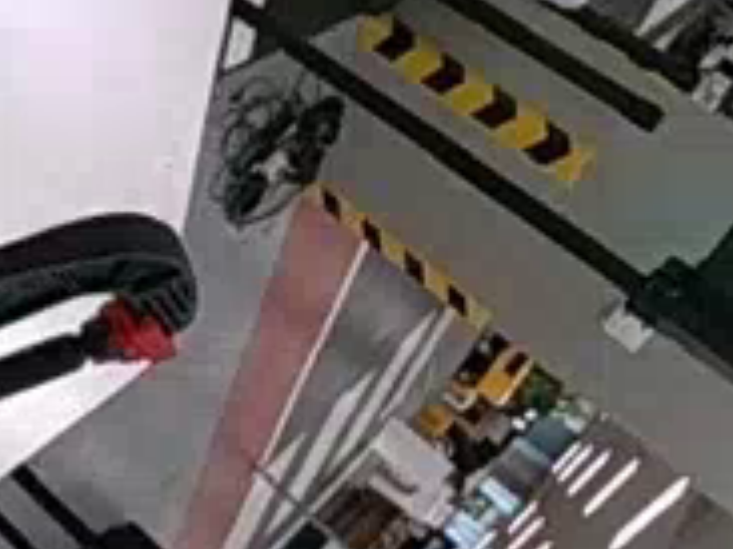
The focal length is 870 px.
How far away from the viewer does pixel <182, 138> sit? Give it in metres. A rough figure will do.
Approximately 0.7 meters
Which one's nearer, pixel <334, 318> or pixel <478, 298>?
Pixel <478, 298>
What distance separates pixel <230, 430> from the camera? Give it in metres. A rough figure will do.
Approximately 4.6 meters
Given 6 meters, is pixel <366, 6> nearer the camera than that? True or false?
True
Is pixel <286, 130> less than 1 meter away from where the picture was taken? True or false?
False
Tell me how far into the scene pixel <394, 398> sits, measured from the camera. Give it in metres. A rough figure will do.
Approximately 8.3 meters
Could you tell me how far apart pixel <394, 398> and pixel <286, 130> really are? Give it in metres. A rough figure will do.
Approximately 5.9 meters
